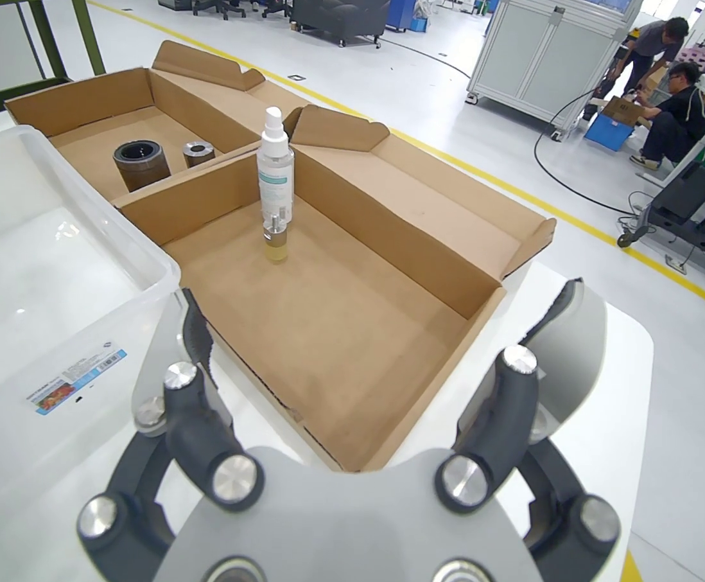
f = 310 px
Q1. I want the one farther from the camera, the bottle at pixel (274, 167) or the surface at (139, 76).
A1. surface at (139, 76)

Q2. Which is at less depth: the surface at (654, 287) or the surface at (208, 43)?
A2. surface at (654, 287)

Q3. Estimate the distance between the camera and the surface at (56, 399). Report lengths in cm. No need to be exact. Number only.
A3. 21

Q4. How far away from the viewer does the surface at (183, 308) sit (cm)? No need to be exact. Number only.
A4. 10

Q5. Could you tell me how far apart the bottle at pixel (274, 167) and the surface at (208, 43) really are (cm)? No need to be exact. Number only.
A5. 322

